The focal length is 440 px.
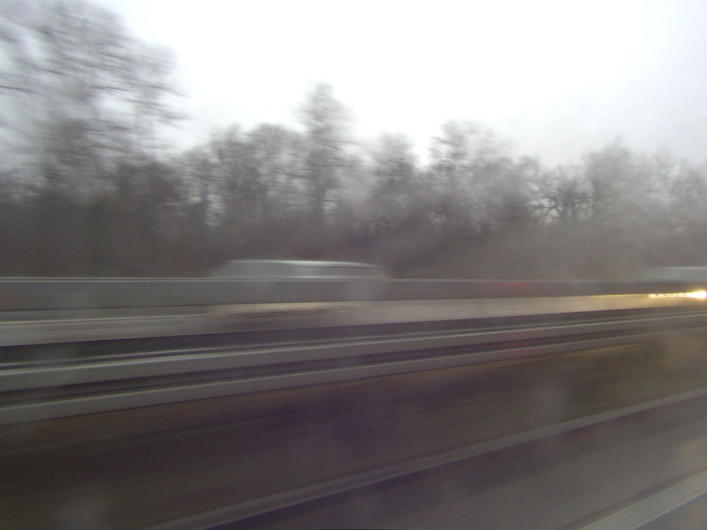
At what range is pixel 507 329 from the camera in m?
4.74

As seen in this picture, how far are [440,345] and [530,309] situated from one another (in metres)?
2.09

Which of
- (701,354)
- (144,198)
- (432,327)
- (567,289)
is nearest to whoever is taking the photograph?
(432,327)

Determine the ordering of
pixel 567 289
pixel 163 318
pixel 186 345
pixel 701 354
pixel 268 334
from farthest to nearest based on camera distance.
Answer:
pixel 701 354 > pixel 567 289 > pixel 268 334 > pixel 186 345 > pixel 163 318

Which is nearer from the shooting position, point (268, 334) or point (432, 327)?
point (268, 334)

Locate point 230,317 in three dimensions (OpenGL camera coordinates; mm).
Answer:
(-1000, -415, -3558)

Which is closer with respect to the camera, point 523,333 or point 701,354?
point 523,333

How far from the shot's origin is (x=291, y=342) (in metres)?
3.80

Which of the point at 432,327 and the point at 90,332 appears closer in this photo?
the point at 90,332

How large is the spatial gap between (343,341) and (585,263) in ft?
165

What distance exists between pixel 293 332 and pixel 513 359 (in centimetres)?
281

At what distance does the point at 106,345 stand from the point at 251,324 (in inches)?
45.4

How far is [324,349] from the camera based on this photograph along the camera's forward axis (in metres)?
3.57

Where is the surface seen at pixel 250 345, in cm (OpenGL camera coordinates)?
(-89, -67, -380)

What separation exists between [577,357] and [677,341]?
10.1 feet

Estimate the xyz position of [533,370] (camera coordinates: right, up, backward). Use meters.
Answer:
(2.40, -1.36, -5.75)

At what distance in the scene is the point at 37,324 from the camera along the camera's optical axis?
2.79m

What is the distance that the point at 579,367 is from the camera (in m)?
5.68

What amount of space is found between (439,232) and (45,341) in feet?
150

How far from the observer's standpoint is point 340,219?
111 feet

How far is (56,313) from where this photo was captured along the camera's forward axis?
290 cm

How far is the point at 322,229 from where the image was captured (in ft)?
122

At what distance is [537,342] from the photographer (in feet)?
16.0
